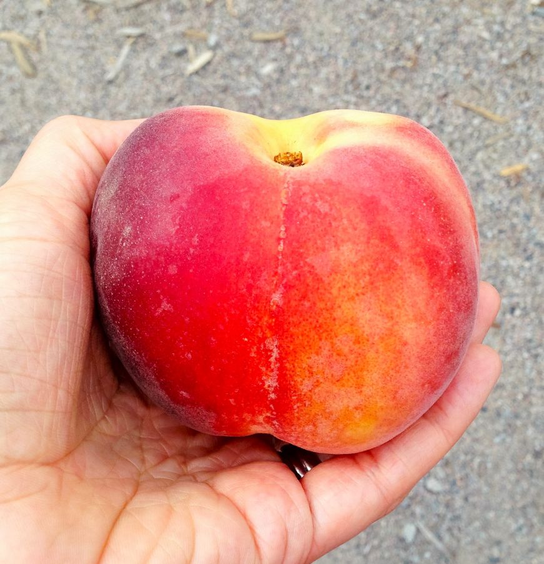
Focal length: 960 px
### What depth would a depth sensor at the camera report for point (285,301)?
~8.6 inches

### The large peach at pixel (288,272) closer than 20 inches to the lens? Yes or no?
yes

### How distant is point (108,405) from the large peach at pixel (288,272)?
~3.0 inches

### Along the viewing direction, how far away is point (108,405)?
~10.5 inches

